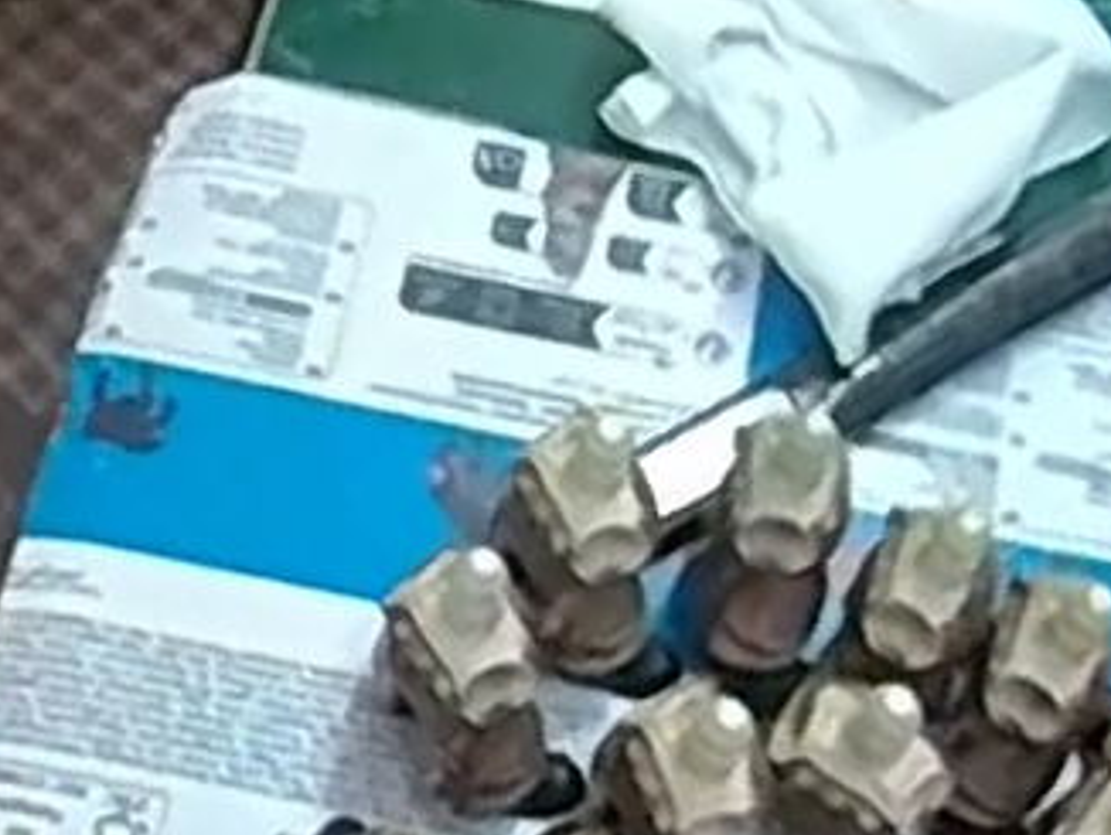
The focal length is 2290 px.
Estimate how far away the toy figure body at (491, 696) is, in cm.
31.5
